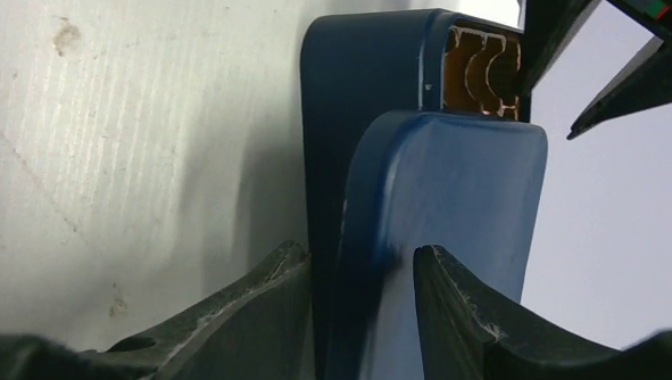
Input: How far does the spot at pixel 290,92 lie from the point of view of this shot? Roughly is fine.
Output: around 19 centimetres
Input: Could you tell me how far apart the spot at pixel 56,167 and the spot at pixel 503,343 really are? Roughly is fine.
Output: around 11 centimetres
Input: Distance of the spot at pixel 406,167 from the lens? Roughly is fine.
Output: around 13 centimetres
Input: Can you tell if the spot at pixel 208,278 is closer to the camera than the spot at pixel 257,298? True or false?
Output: false
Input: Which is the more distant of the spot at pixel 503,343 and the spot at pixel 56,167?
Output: the spot at pixel 56,167
